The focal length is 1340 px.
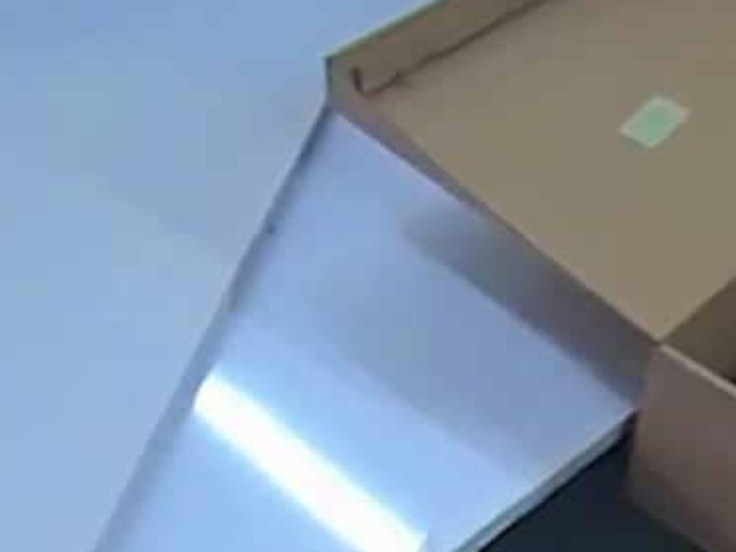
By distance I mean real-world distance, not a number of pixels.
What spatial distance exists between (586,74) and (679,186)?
0.333 feet

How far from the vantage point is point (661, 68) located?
921 mm

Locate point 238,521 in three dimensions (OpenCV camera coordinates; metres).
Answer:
(-0.068, 0.130, 0.707)

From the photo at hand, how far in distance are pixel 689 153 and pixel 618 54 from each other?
0.085 meters

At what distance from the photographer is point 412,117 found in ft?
2.819

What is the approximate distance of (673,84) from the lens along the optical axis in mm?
919

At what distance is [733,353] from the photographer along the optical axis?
0.778 metres

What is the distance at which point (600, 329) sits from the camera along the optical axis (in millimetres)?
825

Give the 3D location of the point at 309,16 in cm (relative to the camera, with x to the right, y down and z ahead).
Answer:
(-6.1, -28.1, 147.9)

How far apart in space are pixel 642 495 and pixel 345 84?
298 millimetres

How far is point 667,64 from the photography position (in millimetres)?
921

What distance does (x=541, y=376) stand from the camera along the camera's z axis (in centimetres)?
79.5

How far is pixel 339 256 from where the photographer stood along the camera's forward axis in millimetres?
869

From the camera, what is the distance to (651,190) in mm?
923

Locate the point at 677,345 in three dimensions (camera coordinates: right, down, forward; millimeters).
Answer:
(170, 38, 719)
